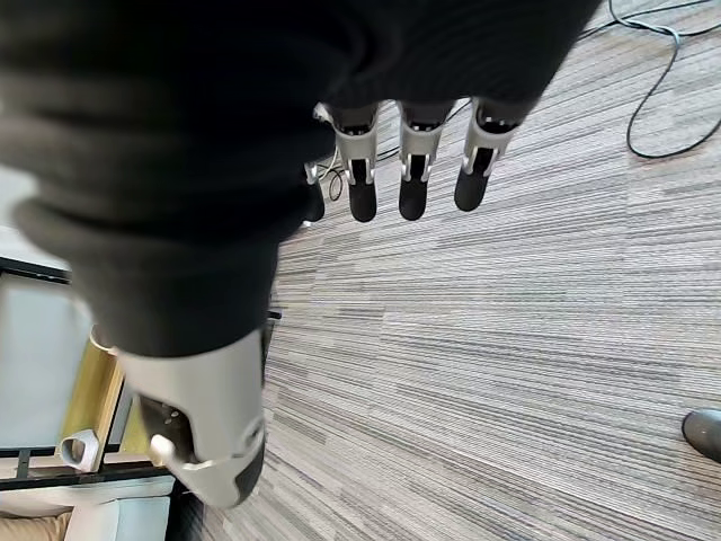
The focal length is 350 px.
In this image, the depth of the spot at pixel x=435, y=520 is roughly 70.7 centimetres.
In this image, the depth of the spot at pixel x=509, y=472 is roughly 62.8 centimetres.
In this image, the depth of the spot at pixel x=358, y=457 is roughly 89.1 centimetres.
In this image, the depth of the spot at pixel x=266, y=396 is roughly 128.1 centimetres.
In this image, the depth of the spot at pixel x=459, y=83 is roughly 6.3 centimetres.
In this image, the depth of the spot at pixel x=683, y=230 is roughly 52.8 centimetres.
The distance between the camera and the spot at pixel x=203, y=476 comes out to 7.7 centimetres.
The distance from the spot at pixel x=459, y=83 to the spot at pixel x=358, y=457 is 95.0 centimetres.
